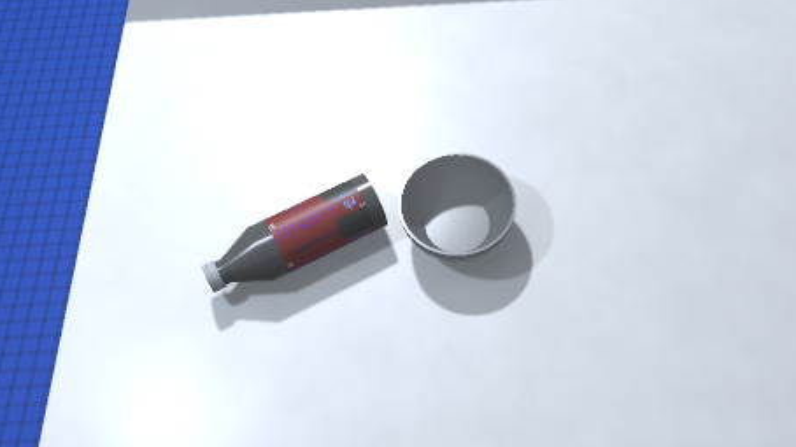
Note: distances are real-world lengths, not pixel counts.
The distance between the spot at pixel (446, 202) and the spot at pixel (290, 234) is 0.176 m.
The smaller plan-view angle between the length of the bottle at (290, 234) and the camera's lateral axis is 27 degrees.
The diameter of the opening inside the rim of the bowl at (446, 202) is 0.115 m.
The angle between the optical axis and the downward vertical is 28 degrees.
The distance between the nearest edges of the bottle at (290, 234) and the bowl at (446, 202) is 0.014 m.
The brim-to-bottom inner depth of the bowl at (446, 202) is 0.048 m.
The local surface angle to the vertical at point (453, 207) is 90 degrees.
